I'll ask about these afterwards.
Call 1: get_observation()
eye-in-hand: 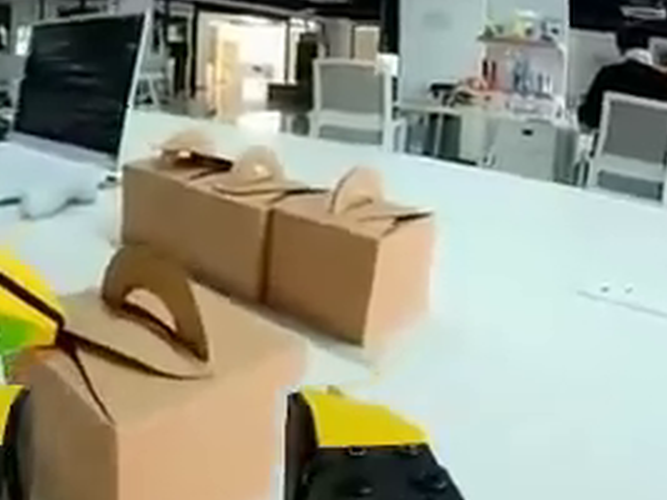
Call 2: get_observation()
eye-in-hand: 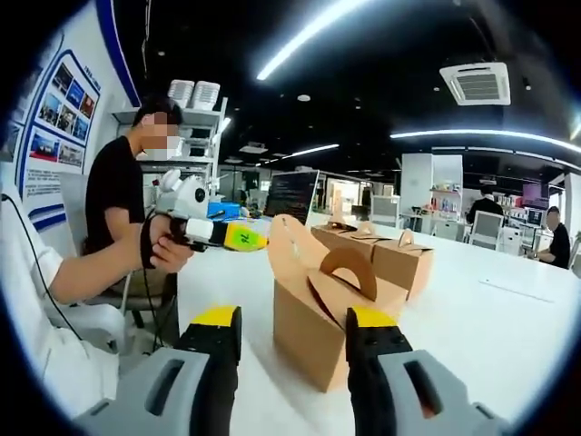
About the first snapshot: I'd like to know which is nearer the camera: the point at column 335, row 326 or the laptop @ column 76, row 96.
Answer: point at column 335, row 326
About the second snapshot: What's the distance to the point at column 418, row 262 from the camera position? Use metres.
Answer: 0.26
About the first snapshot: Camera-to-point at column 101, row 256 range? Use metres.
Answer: 0.47
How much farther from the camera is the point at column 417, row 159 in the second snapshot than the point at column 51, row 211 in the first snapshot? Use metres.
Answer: 3.76
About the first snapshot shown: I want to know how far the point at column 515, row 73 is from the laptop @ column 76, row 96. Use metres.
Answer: 3.71
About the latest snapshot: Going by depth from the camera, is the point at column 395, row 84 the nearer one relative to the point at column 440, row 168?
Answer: Yes.
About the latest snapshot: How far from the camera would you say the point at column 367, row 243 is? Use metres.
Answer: 0.35
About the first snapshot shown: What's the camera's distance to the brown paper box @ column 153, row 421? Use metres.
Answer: 0.16
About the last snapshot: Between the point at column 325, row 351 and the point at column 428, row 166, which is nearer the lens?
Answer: point at column 325, row 351
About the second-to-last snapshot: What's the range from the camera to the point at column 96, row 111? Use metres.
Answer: 0.73
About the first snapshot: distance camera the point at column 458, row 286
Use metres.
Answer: 0.51
